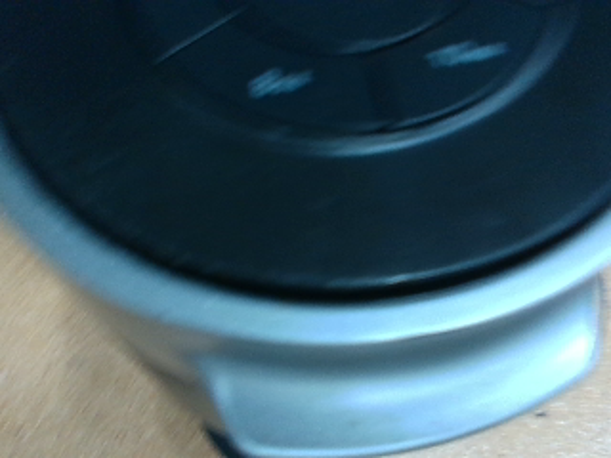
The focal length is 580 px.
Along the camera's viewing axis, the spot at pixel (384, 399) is 75 mm out.
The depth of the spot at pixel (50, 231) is 71 mm.
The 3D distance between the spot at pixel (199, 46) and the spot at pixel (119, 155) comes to 19 mm.
